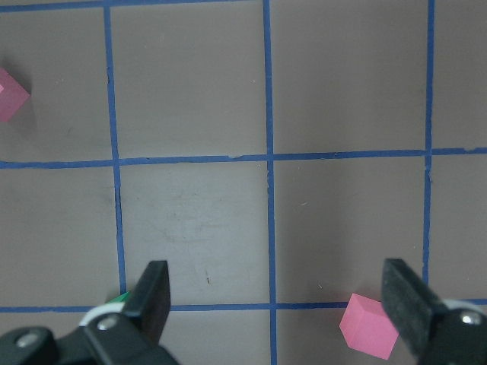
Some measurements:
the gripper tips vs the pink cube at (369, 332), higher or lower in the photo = higher
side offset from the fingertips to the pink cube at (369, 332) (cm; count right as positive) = 15
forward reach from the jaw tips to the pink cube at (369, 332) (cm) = 30
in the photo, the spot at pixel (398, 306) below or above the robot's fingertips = below
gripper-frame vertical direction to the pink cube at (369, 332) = down
